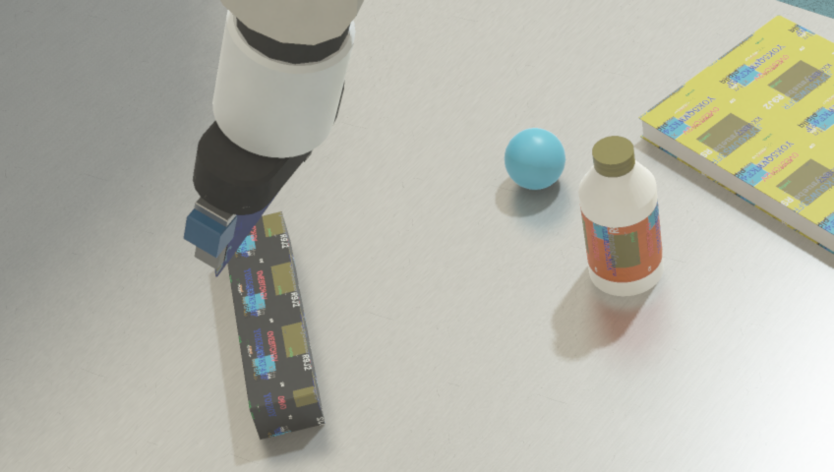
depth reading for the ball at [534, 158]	1.44 m.
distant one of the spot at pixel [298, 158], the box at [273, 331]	The box at [273, 331].
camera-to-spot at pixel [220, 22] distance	1.70 m.
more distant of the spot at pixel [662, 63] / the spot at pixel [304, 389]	The spot at pixel [662, 63].
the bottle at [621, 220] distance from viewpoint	1.32 m.
